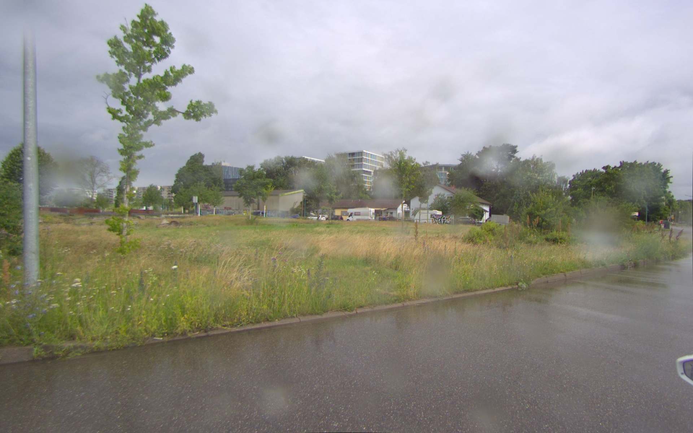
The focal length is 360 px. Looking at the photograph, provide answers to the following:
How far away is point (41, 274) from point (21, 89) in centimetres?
233

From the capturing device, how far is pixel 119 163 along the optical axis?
7.31m

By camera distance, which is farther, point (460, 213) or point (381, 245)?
point (460, 213)

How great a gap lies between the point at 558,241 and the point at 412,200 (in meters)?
58.9

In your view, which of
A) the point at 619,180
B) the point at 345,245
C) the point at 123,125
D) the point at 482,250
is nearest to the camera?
the point at 123,125

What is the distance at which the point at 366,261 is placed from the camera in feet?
31.3

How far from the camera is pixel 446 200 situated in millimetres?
67375

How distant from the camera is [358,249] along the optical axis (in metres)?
10.4

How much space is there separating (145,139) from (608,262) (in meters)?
14.1

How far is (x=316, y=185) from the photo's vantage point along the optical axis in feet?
155

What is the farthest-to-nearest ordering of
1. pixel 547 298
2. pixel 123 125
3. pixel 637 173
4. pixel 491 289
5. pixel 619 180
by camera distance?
pixel 637 173, pixel 619 180, pixel 547 298, pixel 491 289, pixel 123 125

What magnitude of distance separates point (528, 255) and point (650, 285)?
879 centimetres

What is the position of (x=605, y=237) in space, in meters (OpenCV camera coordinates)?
(12.58, 0.88, 17.45)

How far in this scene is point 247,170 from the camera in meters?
34.1

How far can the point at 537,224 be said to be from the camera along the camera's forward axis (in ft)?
68.3

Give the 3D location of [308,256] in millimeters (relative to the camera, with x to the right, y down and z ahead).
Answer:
(-1247, 1089, 10923)

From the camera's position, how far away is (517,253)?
32.4ft

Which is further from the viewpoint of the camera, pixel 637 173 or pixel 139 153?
pixel 637 173

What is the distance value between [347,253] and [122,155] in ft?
20.1

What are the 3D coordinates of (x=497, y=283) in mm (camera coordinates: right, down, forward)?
(3403, 1410, 8137)

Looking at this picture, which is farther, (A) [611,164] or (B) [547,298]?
(A) [611,164]

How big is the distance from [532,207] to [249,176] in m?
25.3

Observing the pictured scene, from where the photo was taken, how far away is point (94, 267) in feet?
21.1
